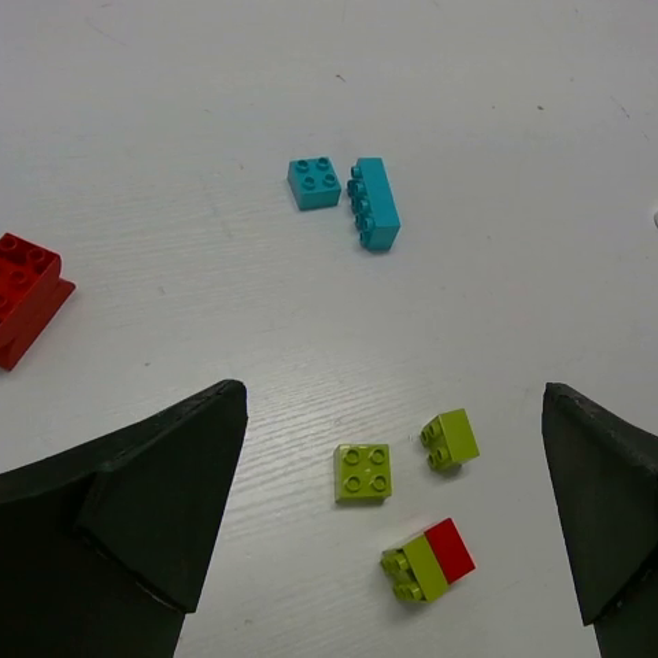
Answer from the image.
Prompt: Suppose the green lego @ (450, 439) and the red lego @ (23, 288) swapped spots. In the image, which side of the green lego @ (450, 439) would the red lego @ (23, 288) then be on: left or right?
Response: right

Prompt: As a shutter curtain closes across the frame starting from the left, which is hidden last, the red lego @ (23, 288) or the green lego @ (450, 439)?
Response: the green lego

Prompt: In a NumPy image array indexed as img[row, col] with row 0 at the top, is the row index of the green lego @ (450, 439) smaller than that of the red lego @ (23, 288)?
Response: no

